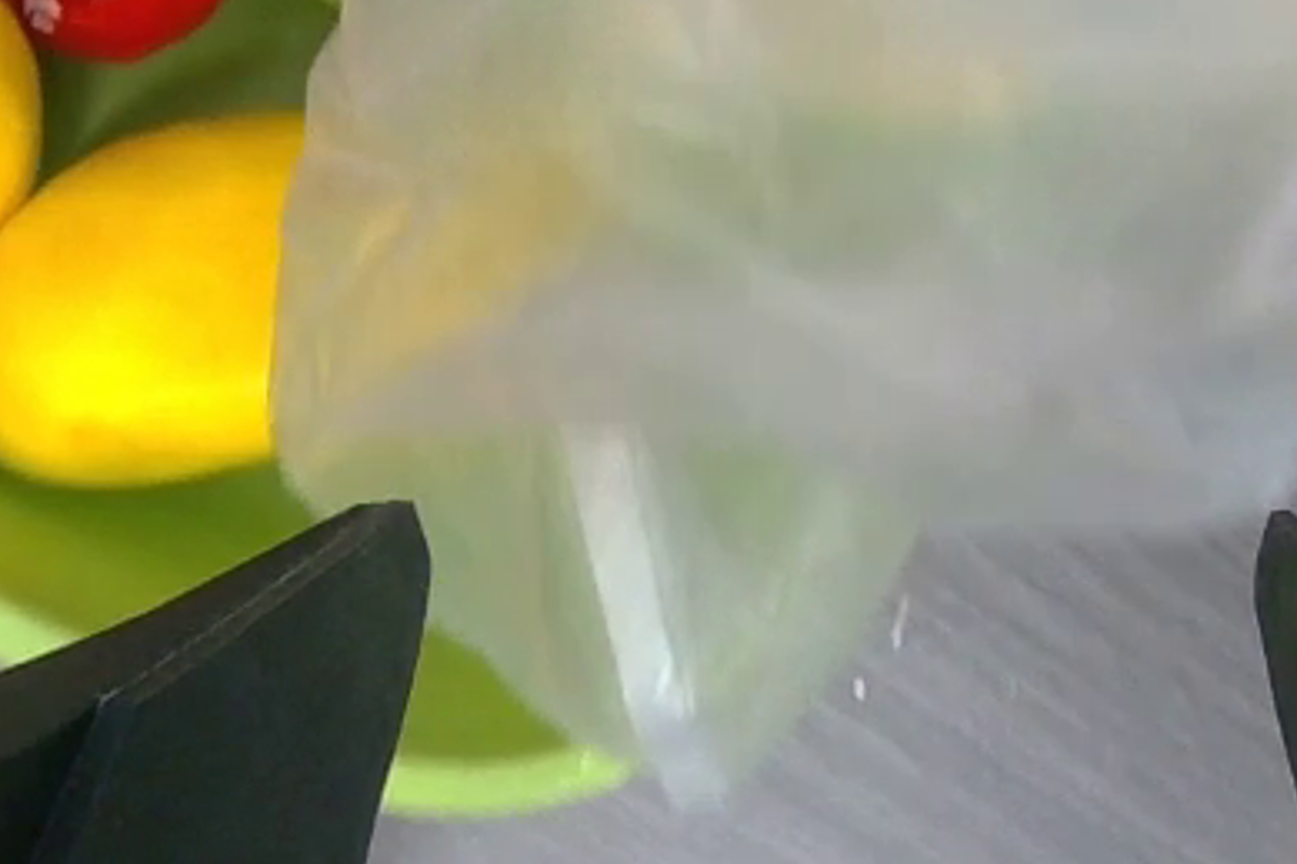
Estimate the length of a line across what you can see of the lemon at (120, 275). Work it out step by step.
Physical size ~ 6.1 cm
Endpoints: (100, 486), (134, 137)
Apparent size = sqrt((134 - 100)**2 + (486 - 137)**2) = 351 px
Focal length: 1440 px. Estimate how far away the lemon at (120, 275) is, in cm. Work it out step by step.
Distance from the camera = focal length * physical size / apparent size = 1440 * 6.1 / 351 = 25.0 cm
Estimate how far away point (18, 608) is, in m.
0.21
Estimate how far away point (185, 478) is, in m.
0.28
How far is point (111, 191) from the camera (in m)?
0.24
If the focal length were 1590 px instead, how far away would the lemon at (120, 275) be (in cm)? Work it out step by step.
Distance from the camera = focal length * physical size / apparent size = 1590 * 6.1 / 351 = 27.6 cm
